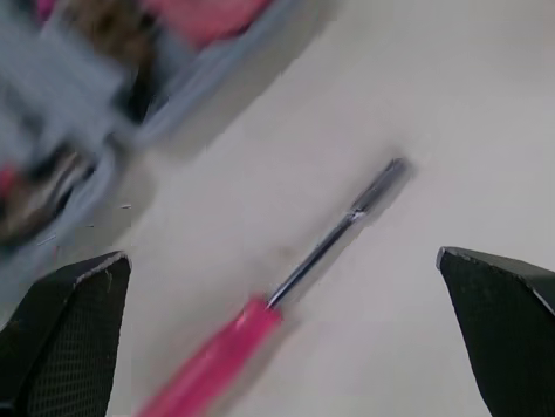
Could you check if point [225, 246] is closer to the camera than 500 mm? yes
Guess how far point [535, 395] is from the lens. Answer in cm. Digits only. 7.1
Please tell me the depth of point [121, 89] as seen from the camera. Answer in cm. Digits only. 20.8
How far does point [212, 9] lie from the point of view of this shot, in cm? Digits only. 20.2
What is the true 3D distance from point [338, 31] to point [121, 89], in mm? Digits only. 104
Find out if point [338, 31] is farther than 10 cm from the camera yes
